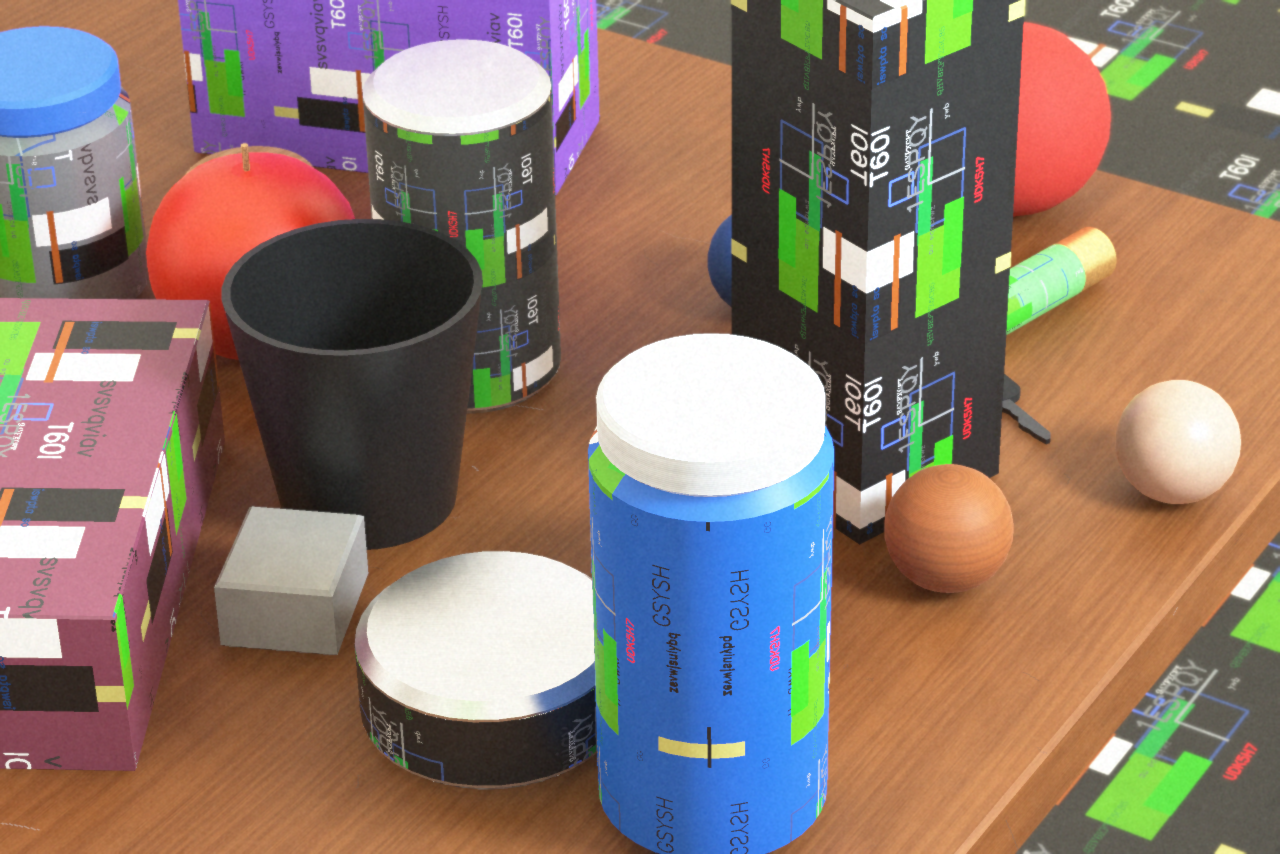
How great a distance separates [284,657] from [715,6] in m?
2.39

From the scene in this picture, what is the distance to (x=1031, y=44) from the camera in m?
1.25

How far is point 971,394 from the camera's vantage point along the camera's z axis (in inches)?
43.30

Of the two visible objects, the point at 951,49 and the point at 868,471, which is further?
the point at 868,471

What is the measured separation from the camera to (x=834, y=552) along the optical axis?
1094 mm

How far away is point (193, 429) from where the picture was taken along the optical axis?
1094 millimetres

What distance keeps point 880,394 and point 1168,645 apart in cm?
12.9

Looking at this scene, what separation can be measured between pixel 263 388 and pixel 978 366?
24.2cm

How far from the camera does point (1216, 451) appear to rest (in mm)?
1089

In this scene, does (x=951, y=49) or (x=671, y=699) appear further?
(x=951, y=49)

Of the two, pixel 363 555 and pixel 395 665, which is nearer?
pixel 395 665

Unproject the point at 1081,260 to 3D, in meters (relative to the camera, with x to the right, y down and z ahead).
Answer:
(0.167, -0.063, 1.216)

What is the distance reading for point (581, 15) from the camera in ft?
4.26

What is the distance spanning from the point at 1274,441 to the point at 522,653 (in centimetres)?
31.0

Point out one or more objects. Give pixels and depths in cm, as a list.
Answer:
- can (477, 192): 111.3 cm
- ball (948, 528): 104.7 cm

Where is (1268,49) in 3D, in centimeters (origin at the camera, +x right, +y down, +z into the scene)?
(64.0, -38.4, 327.3)

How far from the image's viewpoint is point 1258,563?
254.8cm

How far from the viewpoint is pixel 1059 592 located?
42.27 inches
